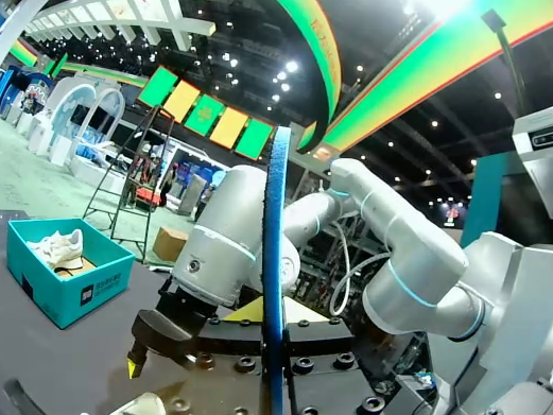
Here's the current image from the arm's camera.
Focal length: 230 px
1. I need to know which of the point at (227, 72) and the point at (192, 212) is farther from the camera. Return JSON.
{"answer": "point at (192, 212)"}
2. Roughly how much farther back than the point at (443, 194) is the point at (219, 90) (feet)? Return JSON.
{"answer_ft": 2.9}
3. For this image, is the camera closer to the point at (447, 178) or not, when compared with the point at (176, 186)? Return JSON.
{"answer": true}
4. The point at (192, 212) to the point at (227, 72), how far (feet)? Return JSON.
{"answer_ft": 14.3}
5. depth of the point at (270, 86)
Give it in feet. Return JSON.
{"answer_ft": 18.4}
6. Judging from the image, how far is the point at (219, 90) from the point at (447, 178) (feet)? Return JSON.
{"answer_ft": 25.1}
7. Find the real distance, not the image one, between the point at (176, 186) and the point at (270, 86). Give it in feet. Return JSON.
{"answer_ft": 13.5}
